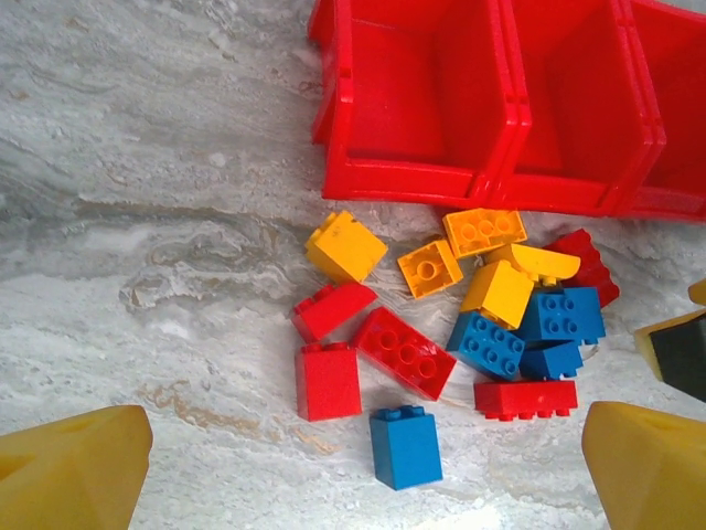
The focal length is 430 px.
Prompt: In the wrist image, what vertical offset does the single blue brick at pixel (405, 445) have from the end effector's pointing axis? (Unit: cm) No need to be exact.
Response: 13 cm down

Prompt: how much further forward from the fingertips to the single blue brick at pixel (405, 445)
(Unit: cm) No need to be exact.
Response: 12 cm

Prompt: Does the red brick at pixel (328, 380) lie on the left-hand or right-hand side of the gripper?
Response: left

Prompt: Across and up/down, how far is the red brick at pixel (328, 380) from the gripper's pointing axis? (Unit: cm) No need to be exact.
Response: 2 cm left, 10 cm down

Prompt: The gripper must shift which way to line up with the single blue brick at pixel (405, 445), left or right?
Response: right

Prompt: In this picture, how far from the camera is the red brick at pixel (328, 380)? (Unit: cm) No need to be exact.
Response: 25 cm

